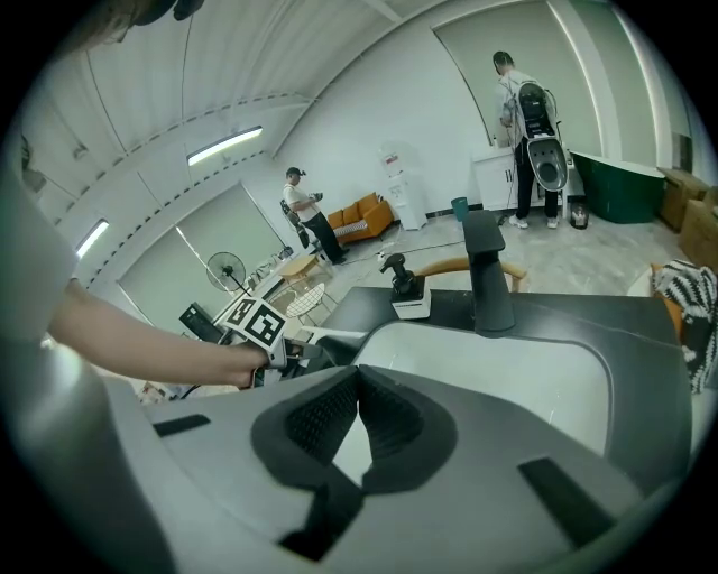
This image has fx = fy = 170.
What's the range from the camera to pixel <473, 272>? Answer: 0.20 m.
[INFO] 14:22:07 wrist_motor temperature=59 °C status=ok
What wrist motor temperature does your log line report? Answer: 59 °C
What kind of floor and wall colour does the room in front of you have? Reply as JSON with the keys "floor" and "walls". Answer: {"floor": "grey, shiny, marble-like", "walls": "white"}
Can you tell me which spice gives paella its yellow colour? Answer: Saffron
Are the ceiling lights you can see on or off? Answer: Switched on
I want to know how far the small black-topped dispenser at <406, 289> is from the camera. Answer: 0.31 m.
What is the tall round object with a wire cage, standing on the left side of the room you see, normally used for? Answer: It is a fan, used to move air around and keep people cool.
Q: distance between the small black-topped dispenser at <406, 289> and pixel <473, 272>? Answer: 0.13 m.
